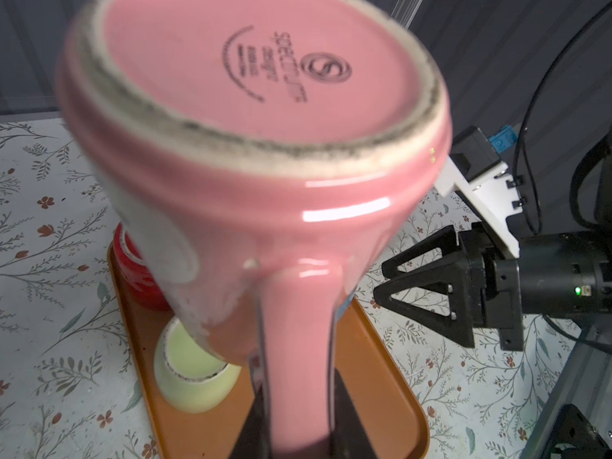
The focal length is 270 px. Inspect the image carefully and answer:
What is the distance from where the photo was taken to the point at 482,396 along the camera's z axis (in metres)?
0.39

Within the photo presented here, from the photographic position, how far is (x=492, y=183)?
0.20 m

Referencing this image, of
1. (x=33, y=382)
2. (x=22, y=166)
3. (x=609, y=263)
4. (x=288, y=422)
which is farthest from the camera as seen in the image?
(x=22, y=166)

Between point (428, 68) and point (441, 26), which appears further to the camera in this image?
point (441, 26)

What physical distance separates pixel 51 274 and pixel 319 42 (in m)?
0.38

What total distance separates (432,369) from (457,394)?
0.04 m

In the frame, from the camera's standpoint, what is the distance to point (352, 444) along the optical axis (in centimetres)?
5.6

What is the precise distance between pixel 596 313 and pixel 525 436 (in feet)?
1.01

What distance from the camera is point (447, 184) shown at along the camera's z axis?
8.24 inches

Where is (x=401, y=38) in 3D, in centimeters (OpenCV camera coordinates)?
(2.4, -4.6, 7.0)

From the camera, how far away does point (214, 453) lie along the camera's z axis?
0.26 meters

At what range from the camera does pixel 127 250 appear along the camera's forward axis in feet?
0.81

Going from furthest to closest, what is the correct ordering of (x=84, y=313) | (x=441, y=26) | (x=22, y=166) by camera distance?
(x=441, y=26) → (x=22, y=166) → (x=84, y=313)

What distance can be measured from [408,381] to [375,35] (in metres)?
0.40

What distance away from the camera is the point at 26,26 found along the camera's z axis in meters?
0.34

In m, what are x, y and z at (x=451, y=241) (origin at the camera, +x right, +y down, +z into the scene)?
(0.136, 0.011, 0.258)

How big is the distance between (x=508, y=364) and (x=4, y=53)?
83.2 centimetres

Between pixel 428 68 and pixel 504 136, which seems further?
pixel 504 136

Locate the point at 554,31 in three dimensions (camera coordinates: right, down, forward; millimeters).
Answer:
(427, -318, 475)

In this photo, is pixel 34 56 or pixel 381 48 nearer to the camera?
pixel 381 48

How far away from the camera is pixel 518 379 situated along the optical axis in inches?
16.79

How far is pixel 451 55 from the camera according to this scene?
23.90 inches

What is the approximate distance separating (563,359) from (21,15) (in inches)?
36.79
